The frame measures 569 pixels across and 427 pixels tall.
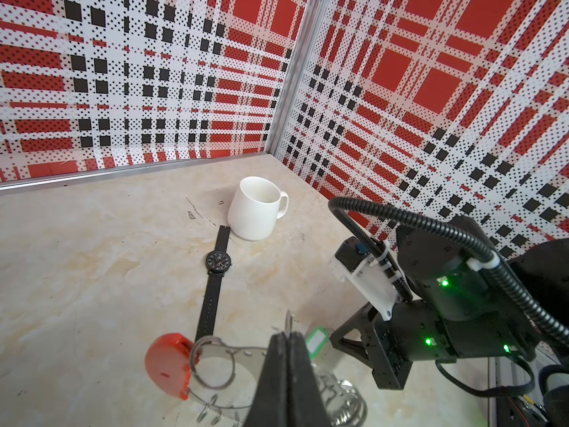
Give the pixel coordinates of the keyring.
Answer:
[235,355]

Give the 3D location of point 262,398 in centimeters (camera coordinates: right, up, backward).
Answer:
(-0.6, -4.6, -6.5)

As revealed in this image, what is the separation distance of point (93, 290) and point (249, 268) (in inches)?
8.37

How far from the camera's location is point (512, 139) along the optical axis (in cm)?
46.9

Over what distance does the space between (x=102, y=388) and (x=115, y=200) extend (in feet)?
0.935

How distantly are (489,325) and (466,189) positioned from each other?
444 millimetres

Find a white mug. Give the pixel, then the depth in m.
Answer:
[256,206], 0.419 m

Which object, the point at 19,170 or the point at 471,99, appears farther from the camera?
the point at 471,99

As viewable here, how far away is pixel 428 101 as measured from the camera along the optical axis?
0.538m

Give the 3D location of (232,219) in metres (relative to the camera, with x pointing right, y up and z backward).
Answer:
(-0.099, -0.011, -0.456)

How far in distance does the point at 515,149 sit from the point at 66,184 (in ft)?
2.790

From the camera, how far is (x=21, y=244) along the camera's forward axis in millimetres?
320

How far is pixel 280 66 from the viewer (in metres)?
0.678

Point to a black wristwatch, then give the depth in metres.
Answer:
(218,261), 0.397 metres

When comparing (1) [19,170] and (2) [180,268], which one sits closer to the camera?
(2) [180,268]

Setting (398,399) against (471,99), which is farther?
(471,99)

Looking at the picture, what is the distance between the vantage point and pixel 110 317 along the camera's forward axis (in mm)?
292

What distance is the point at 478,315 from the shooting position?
0.189 m

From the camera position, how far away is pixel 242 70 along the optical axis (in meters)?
0.604

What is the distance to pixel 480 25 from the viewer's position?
45.5 cm
